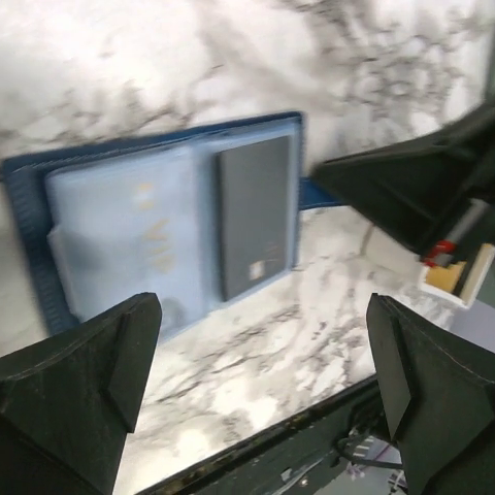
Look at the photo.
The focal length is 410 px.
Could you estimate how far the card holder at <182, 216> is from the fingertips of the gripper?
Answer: The card holder at <182, 216> lies roughly 6 centimetres from the fingertips.
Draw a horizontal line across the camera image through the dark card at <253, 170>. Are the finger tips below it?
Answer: Yes.
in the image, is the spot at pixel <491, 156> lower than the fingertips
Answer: No.
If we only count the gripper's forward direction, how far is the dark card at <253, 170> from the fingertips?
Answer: Depth-wise, along the approach, the dark card at <253, 170> lies in front of the fingers by 9 centimetres.
